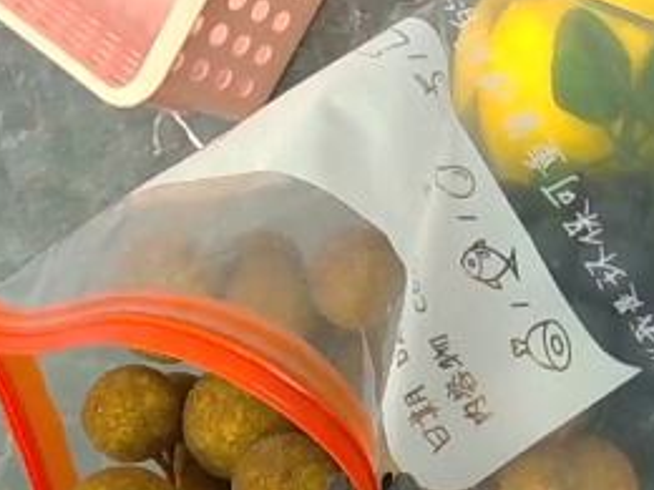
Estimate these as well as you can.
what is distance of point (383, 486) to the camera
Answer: 133 mm
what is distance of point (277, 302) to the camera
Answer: 148 mm
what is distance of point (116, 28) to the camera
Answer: 460 mm
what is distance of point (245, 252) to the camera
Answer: 157 mm
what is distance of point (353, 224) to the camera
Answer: 166 mm
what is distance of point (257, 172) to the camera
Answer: 171 mm
